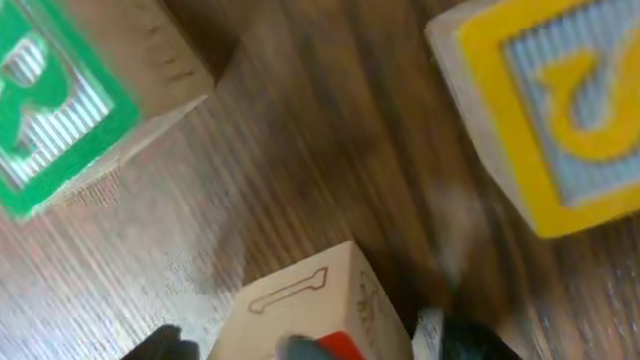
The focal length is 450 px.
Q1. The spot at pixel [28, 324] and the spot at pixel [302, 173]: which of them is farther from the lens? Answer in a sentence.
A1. As for the spot at pixel [28, 324] and the spot at pixel [302, 173], the farther away is the spot at pixel [28, 324].

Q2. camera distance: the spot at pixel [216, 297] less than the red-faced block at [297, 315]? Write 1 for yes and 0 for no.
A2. 0

